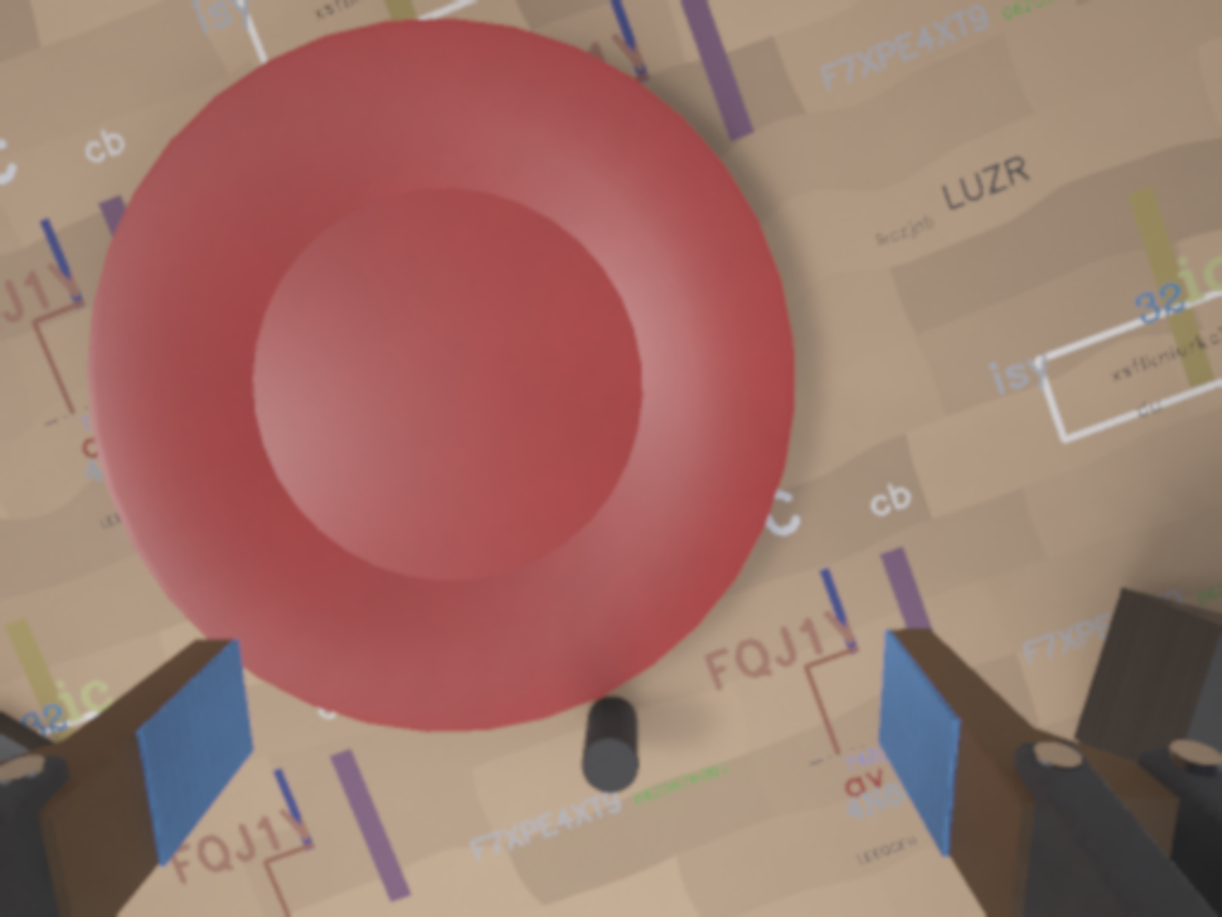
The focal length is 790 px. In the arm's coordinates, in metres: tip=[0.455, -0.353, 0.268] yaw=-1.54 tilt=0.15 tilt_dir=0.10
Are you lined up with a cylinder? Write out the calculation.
Cylinder: pixel (612, 746)
Spot straight below the gripper: (600, 519)
Gap right in the image ≈ 0.004 m
Gap up in the image ≈ -0.074 m
Image right, in the arm's axes = (cos(yaw), sin(yaw)) = (cos(-1.54), sin(-1.54)) = (0.031, -1.000)
Image up, in the arm's axes = (-sin(yaw), cos(yaw)) = (1.000, 0.031)
Move = gap right × image right + gap up × image up = 0.004 × (0.031, -1.000) + (-0.074) × (1.000, 0.031) = (-0.074, -0.006) m
Target = tip + move = (0.455, -0.353) + (-0.074, -0.006) = (0.381, -0.359) m
Distance to move = √((-0.074)² + (-0.006)²) = 0.074 m
Lined up (within 0.02 m)? 0.074 ≥ 0.02, so no
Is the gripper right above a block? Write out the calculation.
Block: pixel (1156, 679)
Spot straight below the gripper: (600, 519)
Gap right in the image ≈ 0.195 m
Gap up in the image ≈ -0.056 m
Image right, in the arm's axes = (cos(yaw), sin(yaw)) = (cos(-1.54), sin(-1.54)) = (0.031, -1.000)
Image up, in the arm's axes = (-sin(yaw), cos(yaw)) = (1.000, 0.031)
Move = gap right × image right + gap up × image up = 0.195 × (0.031, -1.000) + (-0.056) × (1.000, 0.031) = (-0.050, -0.197) m
Target = tip + move = (0.455, -0.353) + (-0.050, -0.197) = (0.405, -0.550) m
Distance to move = √((-0.050)² + (-0.197)²) = 0.203 m
Lined up (within 0.02 m)? 0.203 ≥ 0.02, so no
